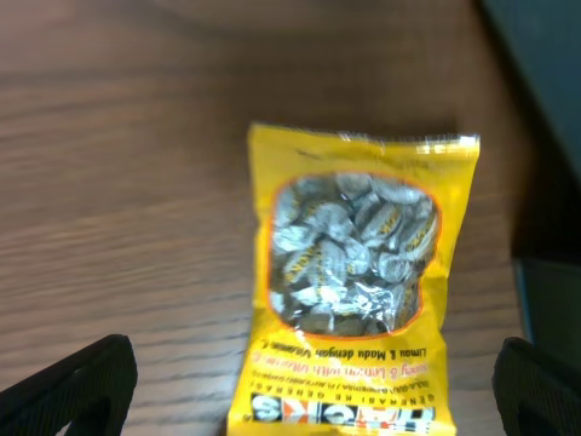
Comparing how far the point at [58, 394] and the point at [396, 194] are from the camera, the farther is the point at [396, 194].
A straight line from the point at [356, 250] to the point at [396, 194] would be 3 cm long.
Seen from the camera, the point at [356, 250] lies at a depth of 18 cm.
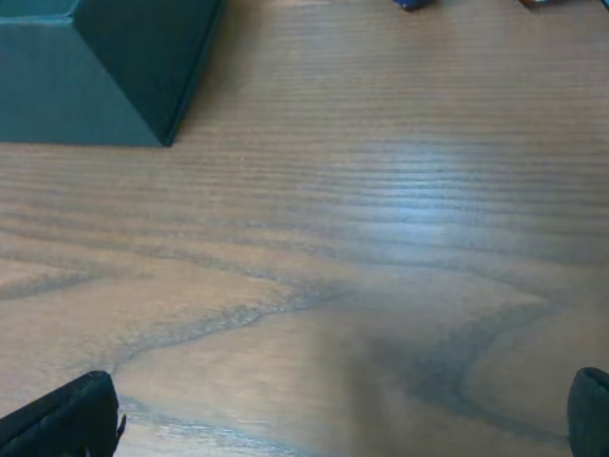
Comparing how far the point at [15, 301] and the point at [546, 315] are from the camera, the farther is the point at [15, 301].
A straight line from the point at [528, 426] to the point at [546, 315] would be 4 cm long.
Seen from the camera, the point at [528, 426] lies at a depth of 15 cm.
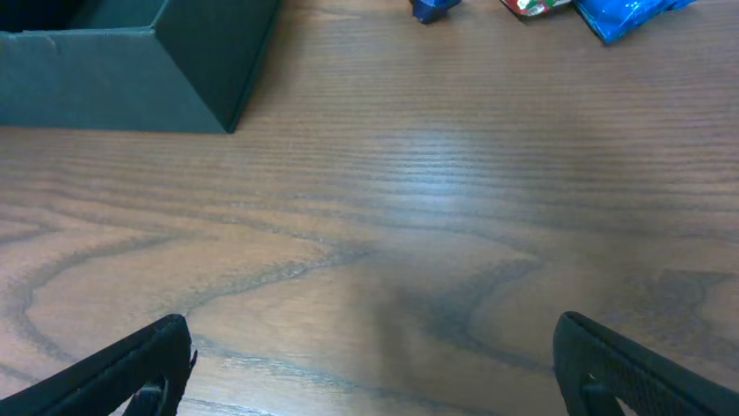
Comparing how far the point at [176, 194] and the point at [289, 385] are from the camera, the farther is the point at [176, 194].
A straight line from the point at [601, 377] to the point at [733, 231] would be 16 cm long.
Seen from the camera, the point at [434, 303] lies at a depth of 18 cm.
